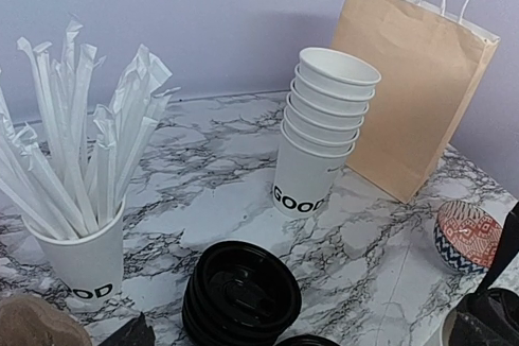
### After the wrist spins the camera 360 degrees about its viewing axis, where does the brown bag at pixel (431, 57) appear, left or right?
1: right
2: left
1

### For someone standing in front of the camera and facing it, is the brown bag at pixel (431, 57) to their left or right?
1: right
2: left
2

